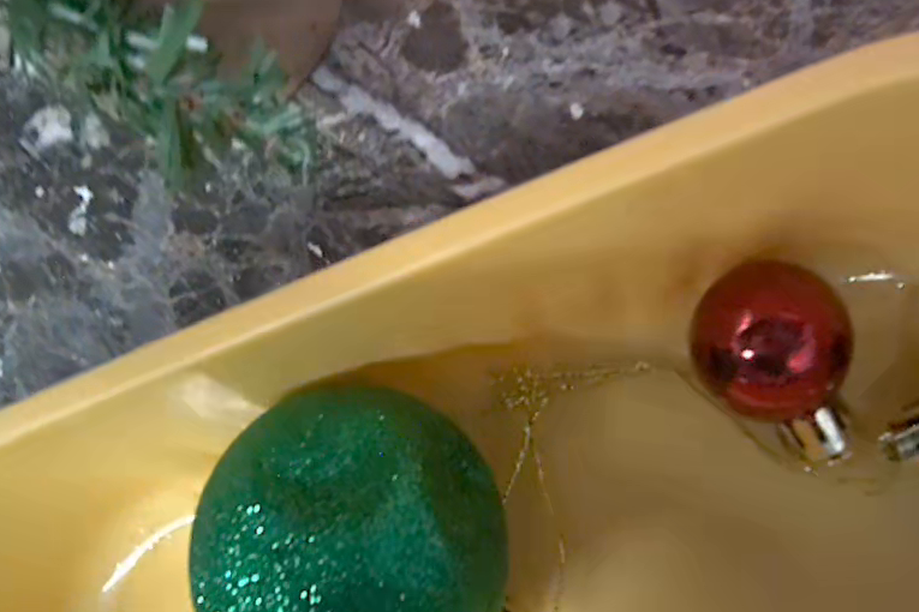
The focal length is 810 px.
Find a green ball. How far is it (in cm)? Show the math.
Pixel: (350, 520)
Endpoints: (190, 560), (507, 560)
Span in the image = 507 - 190 = 317 px
True span ≈ 5.3 cm
Depth = focal length · true span / span in the image = 810 · 5.3 / 317 = 13.5 cm
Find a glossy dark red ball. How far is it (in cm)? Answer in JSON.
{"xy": [774, 321], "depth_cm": 14.2}
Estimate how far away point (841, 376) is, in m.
0.142
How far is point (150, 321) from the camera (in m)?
0.207
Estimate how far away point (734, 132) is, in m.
0.109
